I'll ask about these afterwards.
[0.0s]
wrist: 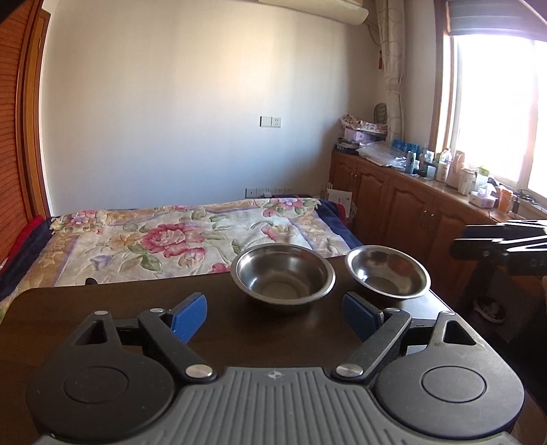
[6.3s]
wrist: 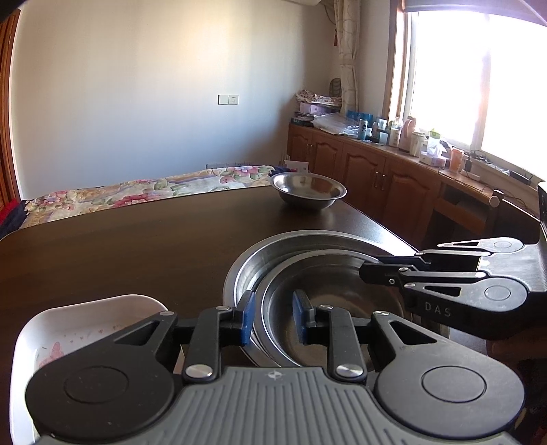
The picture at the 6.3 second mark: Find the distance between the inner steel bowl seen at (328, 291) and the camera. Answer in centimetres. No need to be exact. 21
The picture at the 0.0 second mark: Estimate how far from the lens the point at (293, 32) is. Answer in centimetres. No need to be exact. 155
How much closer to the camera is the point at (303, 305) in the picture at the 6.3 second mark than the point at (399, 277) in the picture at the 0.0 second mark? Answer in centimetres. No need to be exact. 25
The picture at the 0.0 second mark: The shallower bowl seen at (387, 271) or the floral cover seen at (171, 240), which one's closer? shallower bowl
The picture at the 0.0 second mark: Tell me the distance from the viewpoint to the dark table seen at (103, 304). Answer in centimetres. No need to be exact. 28
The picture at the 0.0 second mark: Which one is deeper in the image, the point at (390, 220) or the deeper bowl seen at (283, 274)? point at (390, 220)
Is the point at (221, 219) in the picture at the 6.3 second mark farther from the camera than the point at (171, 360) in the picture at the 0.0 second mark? Yes.
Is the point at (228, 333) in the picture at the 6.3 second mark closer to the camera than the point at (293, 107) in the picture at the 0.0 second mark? Yes.
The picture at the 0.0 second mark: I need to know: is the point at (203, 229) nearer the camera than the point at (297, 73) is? Yes.
